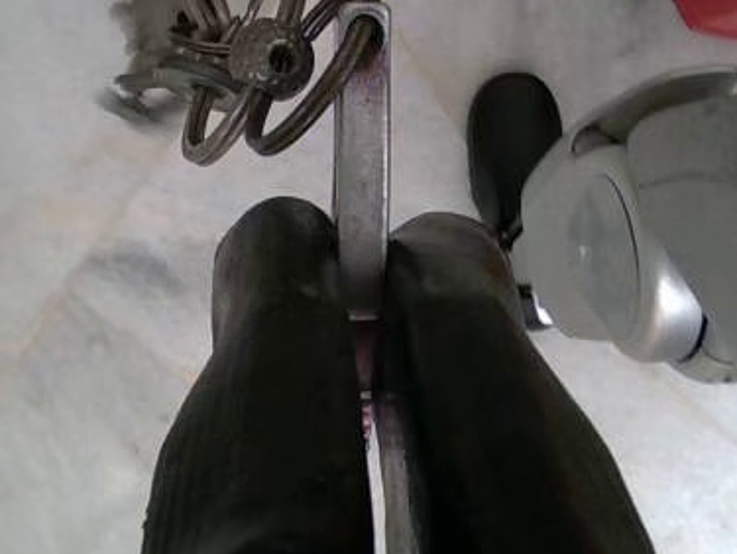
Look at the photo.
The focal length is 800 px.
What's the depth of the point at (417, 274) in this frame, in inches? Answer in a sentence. Along the camera's viewing axis, the point at (417, 274) is 3.3 inches out.
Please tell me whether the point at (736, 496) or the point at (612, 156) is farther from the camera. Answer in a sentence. Of the point at (736, 496) and the point at (612, 156), the more remote from the camera is the point at (736, 496).
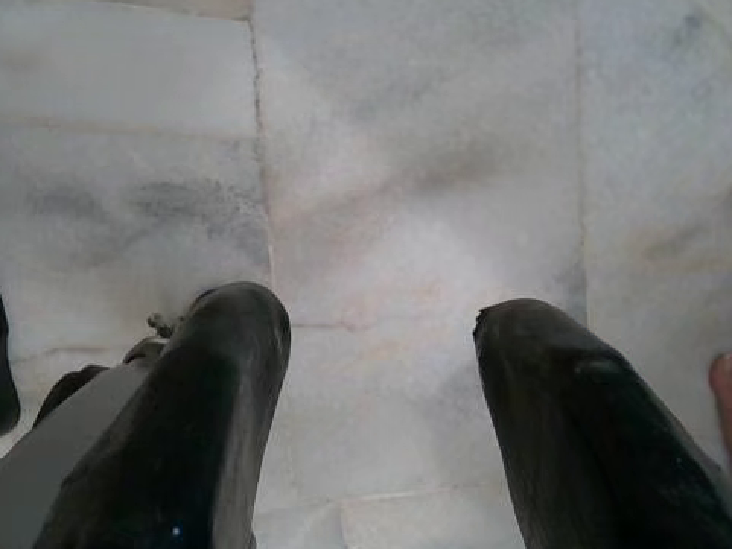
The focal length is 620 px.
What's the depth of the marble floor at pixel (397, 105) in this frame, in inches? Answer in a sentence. Along the camera's viewing axis, the marble floor at pixel (397, 105) is 24.9 inches out.
